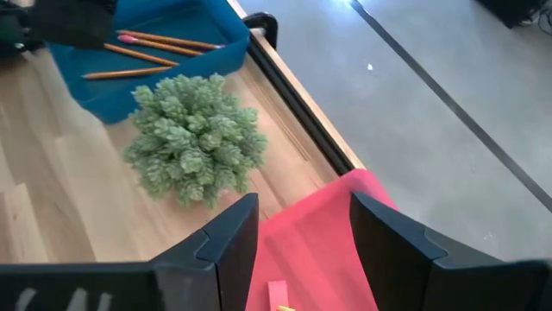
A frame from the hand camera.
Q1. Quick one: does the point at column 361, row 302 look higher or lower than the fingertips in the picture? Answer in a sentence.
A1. In the picture, the point at column 361, row 302 appears lower than the fingertips.

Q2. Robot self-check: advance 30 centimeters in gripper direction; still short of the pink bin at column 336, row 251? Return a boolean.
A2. False

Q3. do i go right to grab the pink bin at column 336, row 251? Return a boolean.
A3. True

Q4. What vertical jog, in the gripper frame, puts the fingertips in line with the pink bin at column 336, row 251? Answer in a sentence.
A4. On the wrist cam picture, the pink bin at column 336, row 251 is away from where the fingers aim, vertically, by 18.7 centimeters down.

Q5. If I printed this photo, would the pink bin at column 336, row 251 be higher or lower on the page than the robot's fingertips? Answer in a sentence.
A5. The pink bin at column 336, row 251 is lower in the photo.

